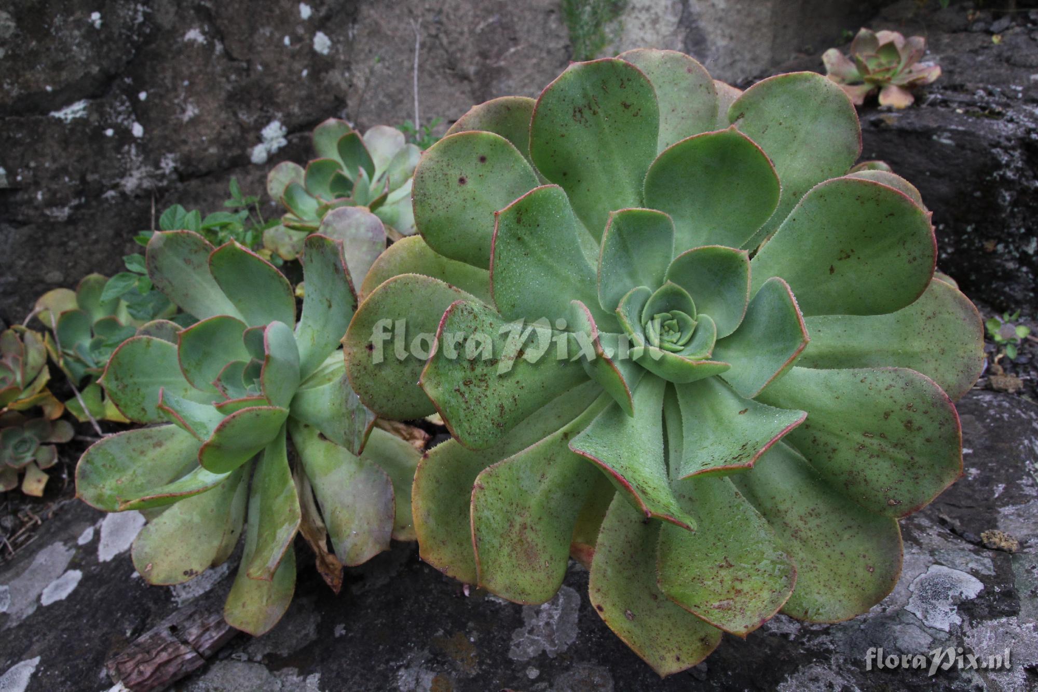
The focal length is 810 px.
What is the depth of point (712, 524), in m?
0.342
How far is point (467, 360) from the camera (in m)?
0.324
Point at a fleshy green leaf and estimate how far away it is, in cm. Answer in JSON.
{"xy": [531, 515], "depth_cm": 34.4}
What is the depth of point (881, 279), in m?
0.346
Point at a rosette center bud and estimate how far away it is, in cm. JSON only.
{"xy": [668, 318], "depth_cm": 37.7}
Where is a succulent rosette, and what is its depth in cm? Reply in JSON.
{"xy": [670, 351], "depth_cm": 37.0}
